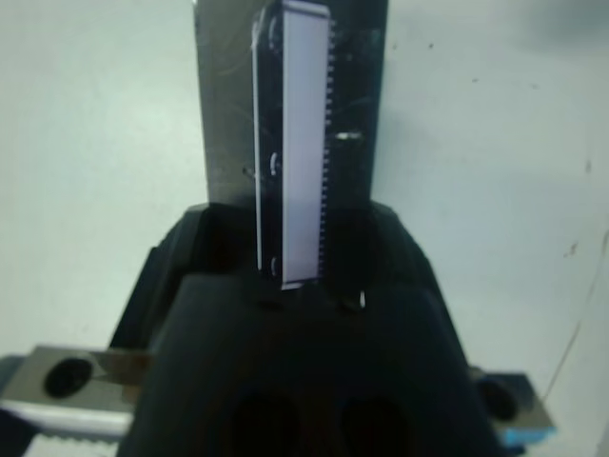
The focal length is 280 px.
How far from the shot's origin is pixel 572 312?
165 mm

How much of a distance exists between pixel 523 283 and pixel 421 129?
4.33 inches

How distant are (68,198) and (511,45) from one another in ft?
0.91

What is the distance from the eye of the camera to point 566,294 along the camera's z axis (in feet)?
0.54

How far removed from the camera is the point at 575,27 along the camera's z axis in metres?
0.16

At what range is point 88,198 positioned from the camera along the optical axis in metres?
0.17

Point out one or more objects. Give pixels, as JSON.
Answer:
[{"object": "lid", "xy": [296, 143]}]

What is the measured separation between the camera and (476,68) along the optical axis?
160 millimetres

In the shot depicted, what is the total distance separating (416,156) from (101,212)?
0.19 metres

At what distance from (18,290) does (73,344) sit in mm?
48

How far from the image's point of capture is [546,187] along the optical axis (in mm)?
162

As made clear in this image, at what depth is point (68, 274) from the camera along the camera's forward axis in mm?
170

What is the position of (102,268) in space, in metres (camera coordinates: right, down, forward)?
(-0.112, 0.023, 0.169)

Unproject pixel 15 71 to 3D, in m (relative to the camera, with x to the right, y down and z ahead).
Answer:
(-0.166, -0.097, 0.165)

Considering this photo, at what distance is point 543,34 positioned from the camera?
6.20 inches
